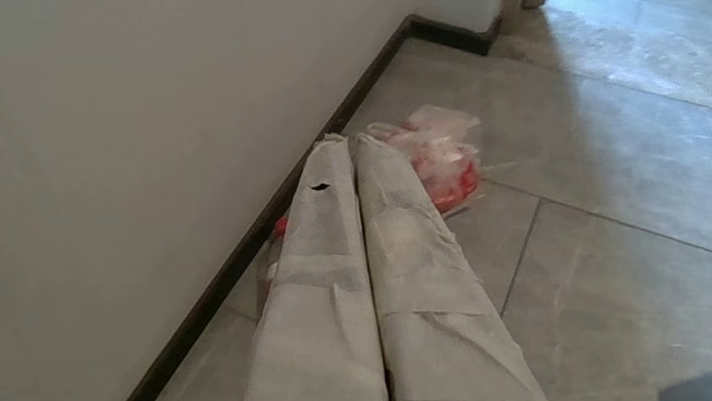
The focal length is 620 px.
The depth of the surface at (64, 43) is 448 mm.
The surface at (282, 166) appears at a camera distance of 948 mm.
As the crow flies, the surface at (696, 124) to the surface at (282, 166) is 785 mm.
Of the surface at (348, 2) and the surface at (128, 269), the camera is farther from the surface at (348, 2).
